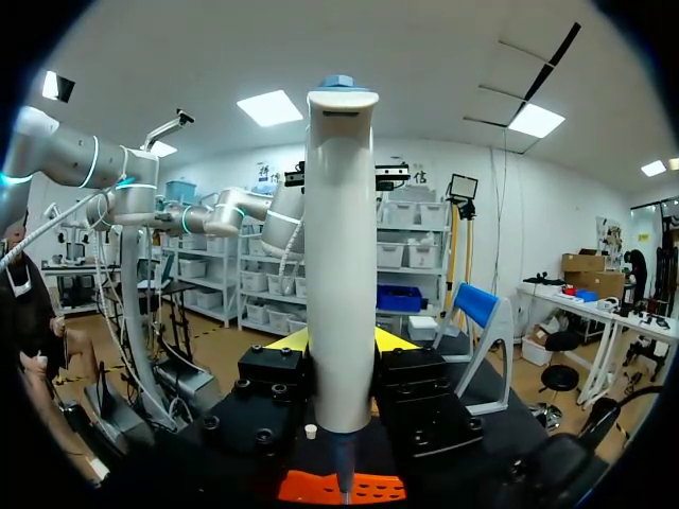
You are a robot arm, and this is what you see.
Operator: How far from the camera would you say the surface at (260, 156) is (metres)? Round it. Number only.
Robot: 3.1
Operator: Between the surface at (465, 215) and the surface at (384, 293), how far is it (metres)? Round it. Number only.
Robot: 1.2
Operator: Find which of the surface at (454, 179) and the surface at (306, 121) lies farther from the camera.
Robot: surface at (306, 121)
